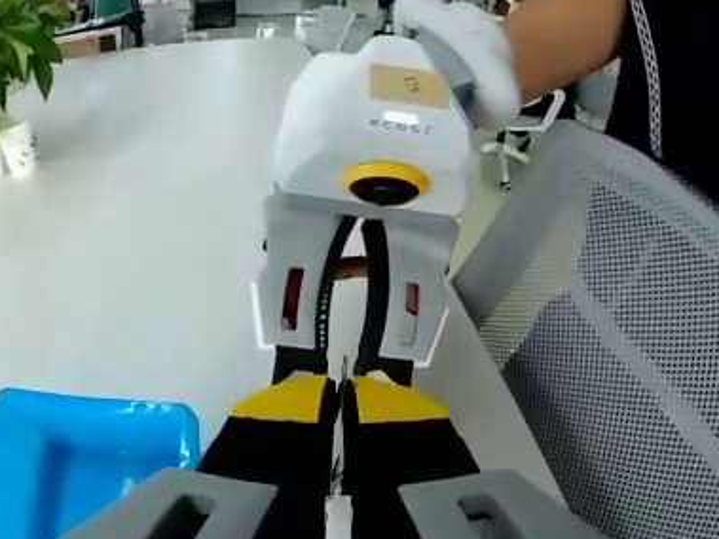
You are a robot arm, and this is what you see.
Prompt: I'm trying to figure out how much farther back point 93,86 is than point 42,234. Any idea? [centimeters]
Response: About 45.3 centimeters further away.

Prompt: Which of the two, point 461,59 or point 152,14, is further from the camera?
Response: That's point 152,14.

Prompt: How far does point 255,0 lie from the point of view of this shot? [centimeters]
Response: 435.8 centimeters or so.

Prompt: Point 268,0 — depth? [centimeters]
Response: I'd say 438.7 centimeters.

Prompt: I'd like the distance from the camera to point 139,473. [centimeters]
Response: Looks like 17.8 centimeters.

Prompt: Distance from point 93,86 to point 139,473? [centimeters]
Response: Around 100.0 centimeters.

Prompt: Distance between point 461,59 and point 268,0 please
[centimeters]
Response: Around 567.3 centimeters.

